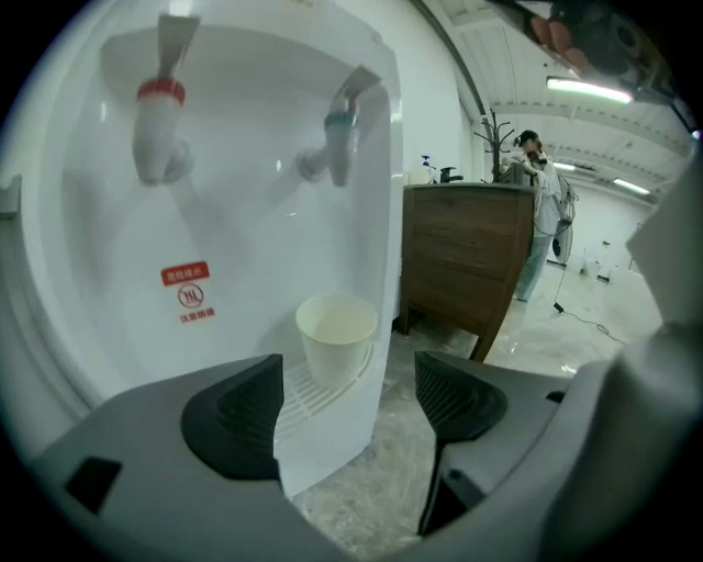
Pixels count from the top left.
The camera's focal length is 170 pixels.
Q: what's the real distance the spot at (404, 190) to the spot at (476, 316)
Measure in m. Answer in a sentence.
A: The segment joining the spot at (404, 190) and the spot at (476, 316) has a length of 0.596 metres.
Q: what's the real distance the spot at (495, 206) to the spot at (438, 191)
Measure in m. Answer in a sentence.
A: The segment joining the spot at (495, 206) and the spot at (438, 191) has a length of 0.210 metres.
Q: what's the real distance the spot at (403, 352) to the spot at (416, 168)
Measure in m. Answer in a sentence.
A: The segment joining the spot at (403, 352) and the spot at (416, 168) has a length of 0.884 metres.
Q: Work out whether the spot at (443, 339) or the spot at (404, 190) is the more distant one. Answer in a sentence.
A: Between the spot at (443, 339) and the spot at (404, 190), the one lying at greater depth is the spot at (443, 339).
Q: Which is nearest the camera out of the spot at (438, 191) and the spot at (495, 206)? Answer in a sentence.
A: Of the two, the spot at (438, 191) and the spot at (495, 206), the one nearest the camera is the spot at (495, 206).
